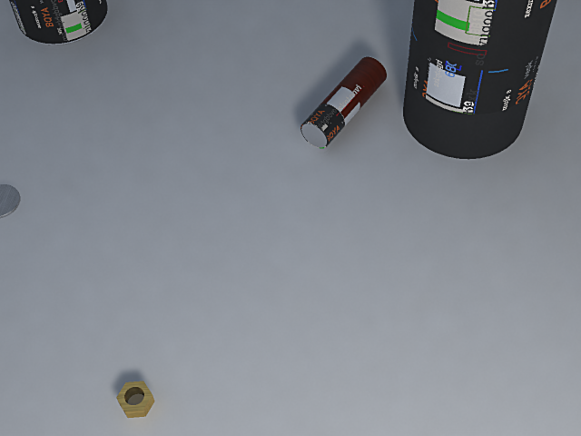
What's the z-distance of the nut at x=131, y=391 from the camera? 43.8 cm
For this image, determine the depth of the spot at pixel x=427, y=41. 47.7 cm
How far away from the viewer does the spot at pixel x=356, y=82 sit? 54.4 cm
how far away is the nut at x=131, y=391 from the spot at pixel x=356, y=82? 24.0 cm
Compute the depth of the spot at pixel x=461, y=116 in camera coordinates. 50.2 cm
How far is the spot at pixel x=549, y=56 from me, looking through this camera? 58.2 cm
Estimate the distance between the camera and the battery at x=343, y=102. 53.5 cm
